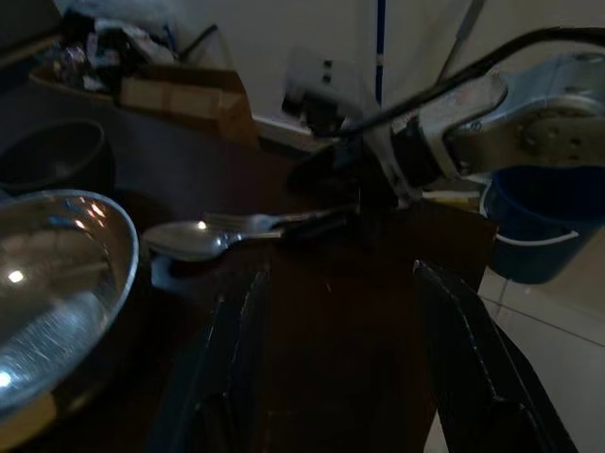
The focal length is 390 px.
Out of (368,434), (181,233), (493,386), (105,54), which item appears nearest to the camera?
(493,386)

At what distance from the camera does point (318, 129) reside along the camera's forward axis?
227 millimetres

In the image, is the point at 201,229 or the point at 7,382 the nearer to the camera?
the point at 7,382

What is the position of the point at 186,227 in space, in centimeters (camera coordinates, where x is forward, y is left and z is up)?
(32.1, 10.1, -0.4)

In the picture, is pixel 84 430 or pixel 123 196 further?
pixel 123 196

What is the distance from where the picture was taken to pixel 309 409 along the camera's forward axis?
22.6cm

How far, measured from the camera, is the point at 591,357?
89.5 centimetres

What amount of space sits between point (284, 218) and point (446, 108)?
158mm

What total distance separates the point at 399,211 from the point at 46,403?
0.886 ft

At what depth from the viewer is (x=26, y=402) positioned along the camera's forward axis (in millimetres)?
177

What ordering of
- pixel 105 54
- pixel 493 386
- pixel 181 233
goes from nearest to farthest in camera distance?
pixel 493 386
pixel 181 233
pixel 105 54

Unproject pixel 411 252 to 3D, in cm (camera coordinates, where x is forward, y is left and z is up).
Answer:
(29.9, -8.2, -2.3)

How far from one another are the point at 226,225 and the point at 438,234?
178 mm

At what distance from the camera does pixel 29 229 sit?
269 millimetres

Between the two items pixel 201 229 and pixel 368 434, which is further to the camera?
pixel 201 229

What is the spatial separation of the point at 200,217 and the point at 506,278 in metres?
0.979

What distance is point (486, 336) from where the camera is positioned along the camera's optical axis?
0.254ft

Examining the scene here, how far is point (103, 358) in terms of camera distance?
0.670 feet

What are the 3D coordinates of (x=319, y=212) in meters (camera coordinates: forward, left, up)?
(0.339, -0.012, 0.010)

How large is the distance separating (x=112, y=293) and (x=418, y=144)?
0.226m

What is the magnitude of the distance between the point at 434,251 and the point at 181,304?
19.8 cm

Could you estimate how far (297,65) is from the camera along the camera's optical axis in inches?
8.97

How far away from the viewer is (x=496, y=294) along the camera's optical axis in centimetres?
102.1
